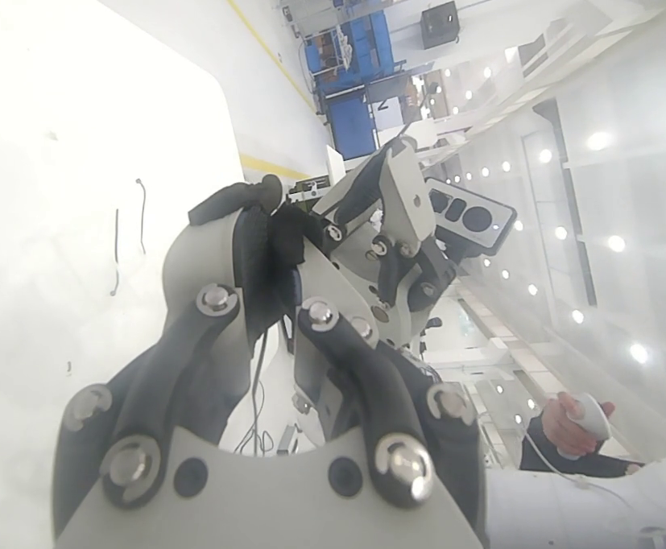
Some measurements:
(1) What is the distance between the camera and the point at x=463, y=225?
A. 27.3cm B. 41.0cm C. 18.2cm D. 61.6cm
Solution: A
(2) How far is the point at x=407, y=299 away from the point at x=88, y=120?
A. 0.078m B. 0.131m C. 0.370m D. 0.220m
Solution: C
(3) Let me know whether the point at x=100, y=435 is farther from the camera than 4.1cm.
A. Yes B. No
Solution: A
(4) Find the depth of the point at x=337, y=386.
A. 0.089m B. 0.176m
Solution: A
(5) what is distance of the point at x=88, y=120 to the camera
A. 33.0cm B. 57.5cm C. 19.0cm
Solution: A
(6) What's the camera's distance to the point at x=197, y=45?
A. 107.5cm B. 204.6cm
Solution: B
